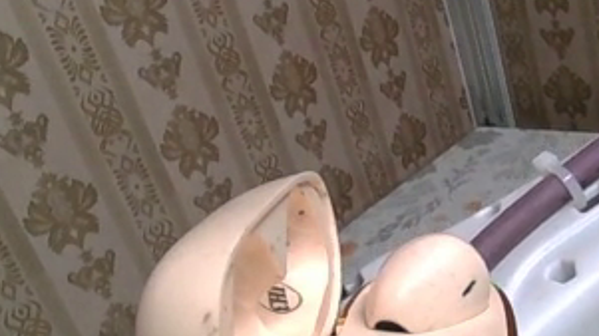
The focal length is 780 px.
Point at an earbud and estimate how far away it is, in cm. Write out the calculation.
Location: (432, 283)
Edge pixels: (371, 284), (490, 284)
Size in the image = 490 − 371 = 119 px
True size ≈ 1.5 cm
Depth = focal length × true size / size in the image = 780 × 1.5 / 119 = 9.8 cm
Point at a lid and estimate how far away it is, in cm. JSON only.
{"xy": [277, 301], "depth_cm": 10.0}
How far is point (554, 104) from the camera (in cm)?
100.4
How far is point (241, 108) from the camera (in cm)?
79.2
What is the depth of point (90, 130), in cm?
68.2
